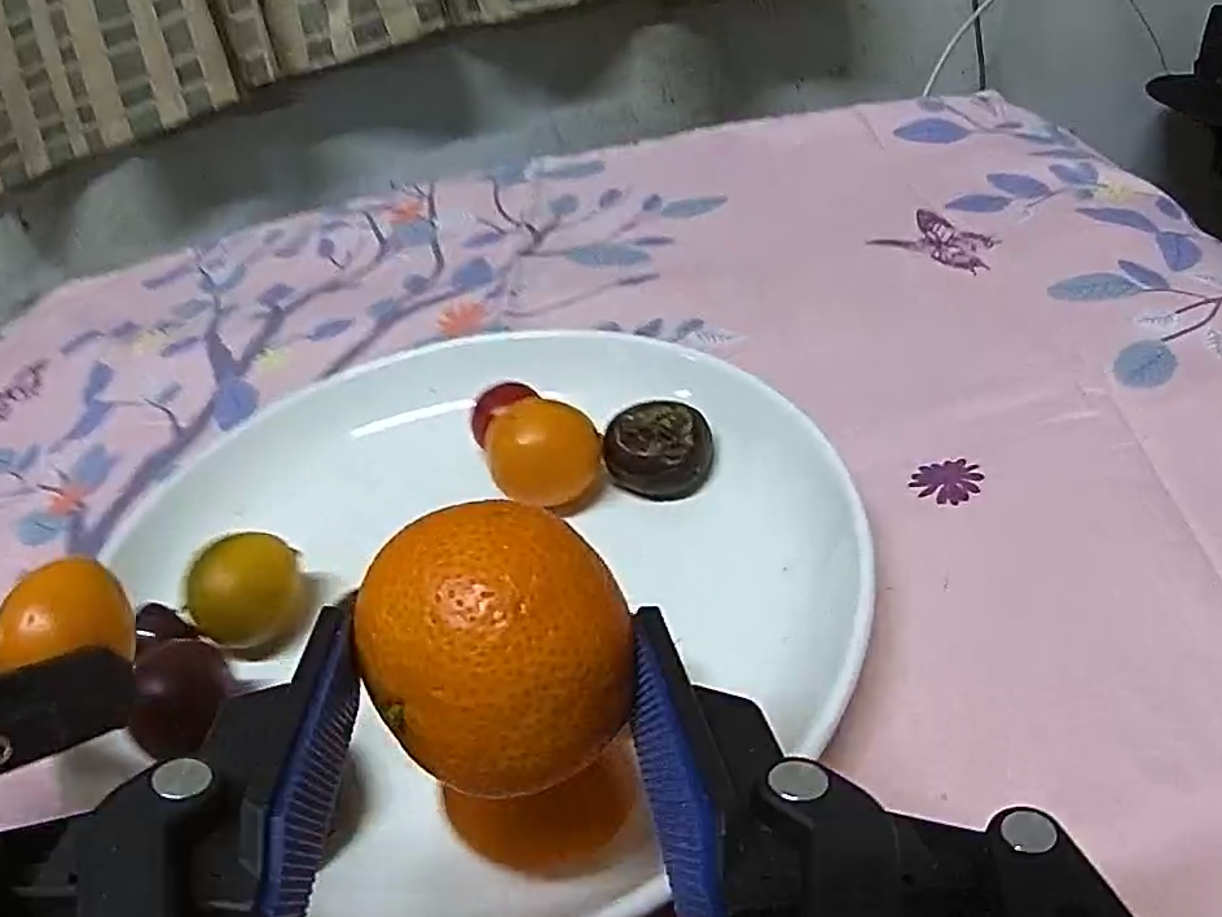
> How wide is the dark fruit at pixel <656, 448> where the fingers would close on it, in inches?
1.5 in
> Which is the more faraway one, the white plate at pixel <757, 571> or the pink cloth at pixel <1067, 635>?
the white plate
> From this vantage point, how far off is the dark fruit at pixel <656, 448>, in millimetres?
260 mm
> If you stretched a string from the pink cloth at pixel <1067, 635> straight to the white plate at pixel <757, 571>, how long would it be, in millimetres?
97 mm
